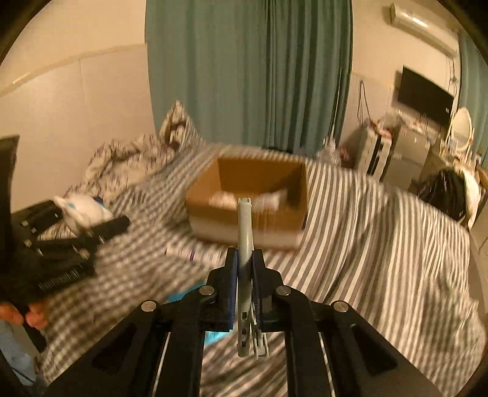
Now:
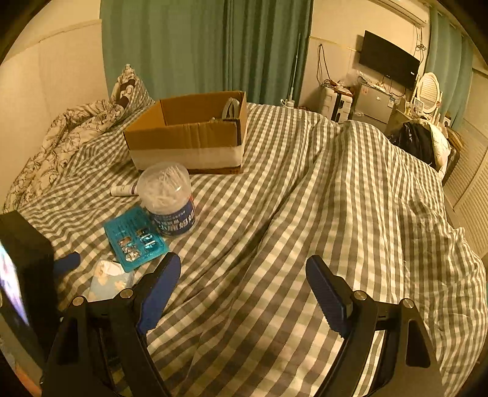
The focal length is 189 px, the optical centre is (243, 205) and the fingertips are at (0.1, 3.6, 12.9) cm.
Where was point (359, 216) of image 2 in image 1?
[392, 309]
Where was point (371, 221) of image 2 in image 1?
[400, 312]
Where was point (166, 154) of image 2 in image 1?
[230, 229]
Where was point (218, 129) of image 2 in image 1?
[285, 217]
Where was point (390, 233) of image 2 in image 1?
[414, 318]
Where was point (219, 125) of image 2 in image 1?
[287, 214]
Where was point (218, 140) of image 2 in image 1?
[284, 227]
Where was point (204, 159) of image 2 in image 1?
[268, 239]
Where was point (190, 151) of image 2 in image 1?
[255, 230]
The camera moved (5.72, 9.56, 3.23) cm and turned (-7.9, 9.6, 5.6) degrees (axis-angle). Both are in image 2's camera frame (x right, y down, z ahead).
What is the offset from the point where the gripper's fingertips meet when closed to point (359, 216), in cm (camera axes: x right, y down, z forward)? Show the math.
Same point in image 1: (392, 309)
Lens distortion: too large to triangulate
Estimated depth: about 21.3 cm
Right of the camera: about 15.1 cm
Down from the camera: about 1.5 cm
Offset = (right, down, depth) - fingertips = (15.1, 1.5, 21.3) - (0.1, 3.6, 12.9) = (15.0, -2.1, 8.4) cm
Would closing now pinch that exact spot? no
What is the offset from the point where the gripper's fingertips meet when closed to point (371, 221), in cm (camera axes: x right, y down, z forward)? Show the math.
Same point in image 1: (400, 312)
Lens distortion: too large to triangulate
Estimated depth: about 20.9 cm
Right of the camera: about 17.0 cm
Down from the camera: about 2.2 cm
Offset = (right, down, depth) - fingertips = (17.0, 2.2, 20.9) - (0.1, 3.6, 12.9) = (16.9, -1.4, 8.0) cm
Would closing now pinch that exact spot? no
